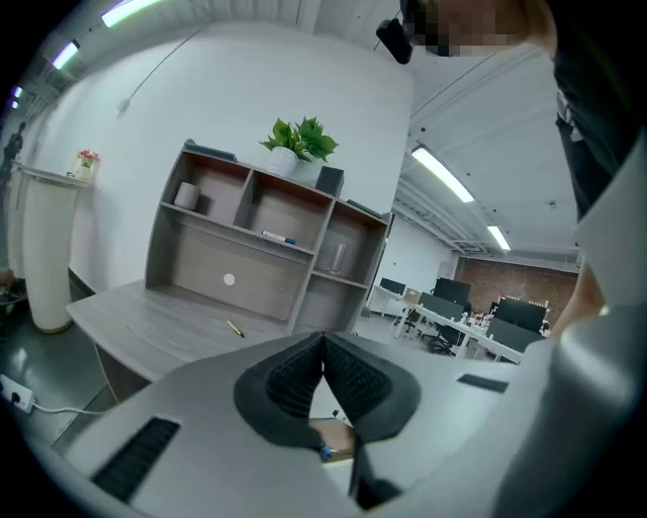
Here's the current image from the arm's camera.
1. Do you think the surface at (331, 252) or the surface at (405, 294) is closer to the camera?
the surface at (331, 252)
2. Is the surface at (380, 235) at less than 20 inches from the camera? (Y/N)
N
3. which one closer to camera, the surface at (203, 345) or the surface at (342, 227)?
the surface at (203, 345)
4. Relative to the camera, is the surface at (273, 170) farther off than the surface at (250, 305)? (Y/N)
N
